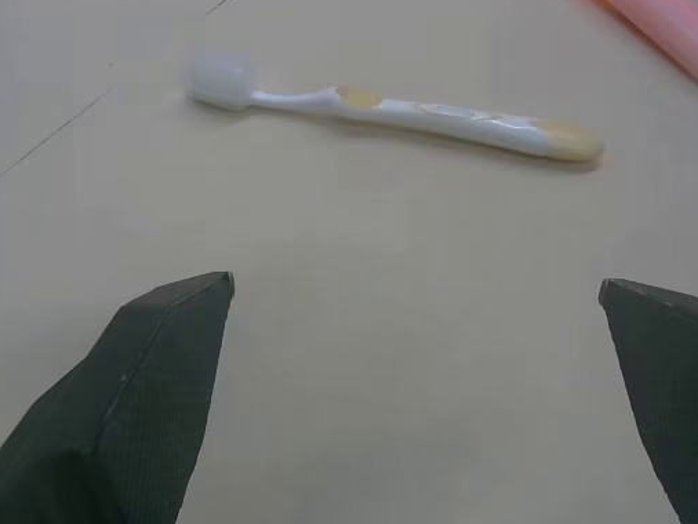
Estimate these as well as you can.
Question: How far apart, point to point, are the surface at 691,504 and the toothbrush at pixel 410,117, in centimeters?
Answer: approximately 19.5 centimeters

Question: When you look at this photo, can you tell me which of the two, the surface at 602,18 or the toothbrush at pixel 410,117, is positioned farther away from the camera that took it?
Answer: the surface at 602,18

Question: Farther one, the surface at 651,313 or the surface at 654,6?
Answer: the surface at 654,6

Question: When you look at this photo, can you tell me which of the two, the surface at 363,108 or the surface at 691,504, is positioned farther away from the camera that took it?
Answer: the surface at 363,108

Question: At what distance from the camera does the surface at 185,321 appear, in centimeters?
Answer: approximately 8.0 centimeters

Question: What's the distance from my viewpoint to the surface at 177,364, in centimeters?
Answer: approximately 7.6 centimeters

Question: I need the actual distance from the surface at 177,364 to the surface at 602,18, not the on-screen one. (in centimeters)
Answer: approximately 29.2 centimeters

